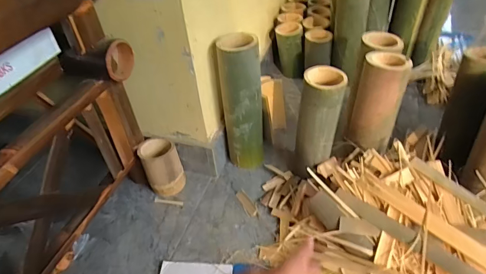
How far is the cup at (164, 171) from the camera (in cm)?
85.7
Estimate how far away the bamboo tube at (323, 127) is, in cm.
77.7
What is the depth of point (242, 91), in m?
0.795
